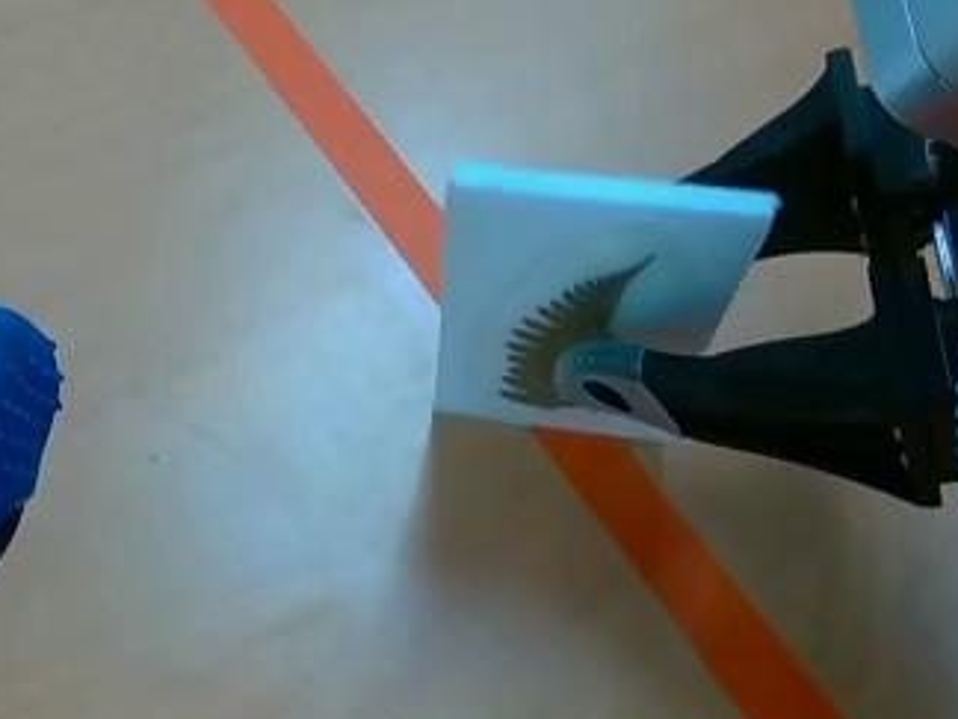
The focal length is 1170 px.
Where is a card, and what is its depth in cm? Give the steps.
Location: (557, 258)
Edges: (444, 289), (720, 316)
Size in the image = sqrt((720 - 444)**2 + (316 - 289)**2) = 277 px
Real size ~ 6.1 cm
Distance from the camera = focal length * real size / size in the image = 1170 * 6.1 / 277 = 25.8 cm
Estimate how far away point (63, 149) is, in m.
0.342
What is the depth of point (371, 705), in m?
0.266
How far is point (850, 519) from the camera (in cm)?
29.7
